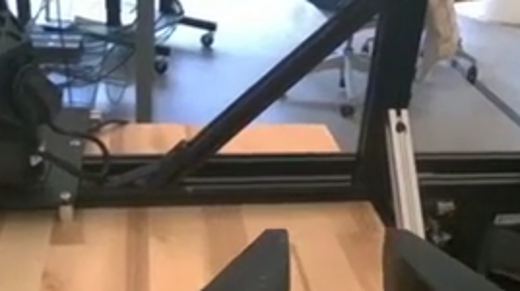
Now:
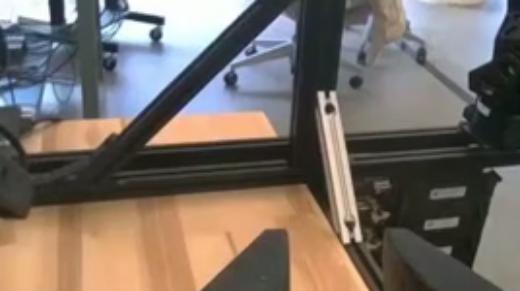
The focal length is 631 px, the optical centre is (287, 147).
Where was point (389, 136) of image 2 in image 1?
[455, 158]
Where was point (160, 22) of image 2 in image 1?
[212, 28]
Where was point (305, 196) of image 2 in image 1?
[369, 214]
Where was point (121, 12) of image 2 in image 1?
[175, 16]
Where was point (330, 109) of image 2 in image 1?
[401, 128]
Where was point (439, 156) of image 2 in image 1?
[505, 181]
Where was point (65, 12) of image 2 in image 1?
[121, 14]
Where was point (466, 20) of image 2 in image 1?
[519, 40]
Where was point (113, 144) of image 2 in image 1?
[183, 150]
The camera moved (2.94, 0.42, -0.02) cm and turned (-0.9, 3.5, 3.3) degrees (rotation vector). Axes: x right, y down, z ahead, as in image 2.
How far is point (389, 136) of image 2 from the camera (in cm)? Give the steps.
In image 1: (455, 158)
Lens distortion: small
Without the rotation = (455, 158) rotated by (0.9, -3.5, -3.3) degrees = (414, 140)
Shift in x = 414 - 389 = 25 px
Pixels from centre = 414 - 287 = 127 px
Depth = (focal length * move right - pixels from centre * move ahead) / shift = (631 * 2.94 - 127 * (-0.02)) / 25 = (1855.14 - (-2.54)) / 25 = 1857.68 / 25 = 74.3 cm
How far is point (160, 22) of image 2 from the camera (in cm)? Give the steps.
In image 1: (212, 28)
Lens distortion: small
Without the rotation = (212, 28) rotated by (0.9, -3.5, -3.3) degrees = (165, 22)
Shift in x = 165 - 160 = 5 px, too small to triangulate
Estimated depth ≈ 345.5 cm
